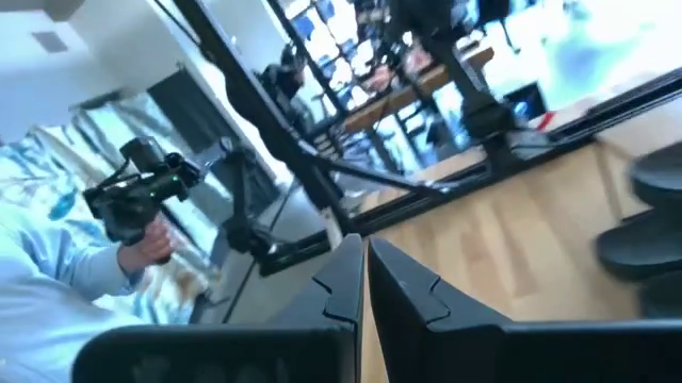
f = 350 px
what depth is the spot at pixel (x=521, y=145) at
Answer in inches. Approximately 26.9 inches.
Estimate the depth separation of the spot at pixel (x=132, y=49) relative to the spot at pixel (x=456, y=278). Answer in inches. Approximately 119.0 inches.
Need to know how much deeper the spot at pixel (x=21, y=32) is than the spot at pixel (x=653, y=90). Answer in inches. Approximately 99.3 inches.
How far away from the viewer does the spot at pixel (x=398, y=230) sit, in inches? Approximately 30.0 inches.
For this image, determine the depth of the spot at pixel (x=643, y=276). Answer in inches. Approximately 14.8 inches.
